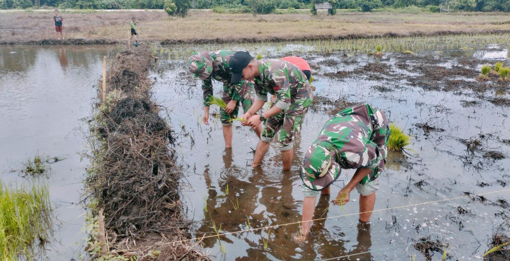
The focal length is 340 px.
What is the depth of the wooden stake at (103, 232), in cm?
253.1
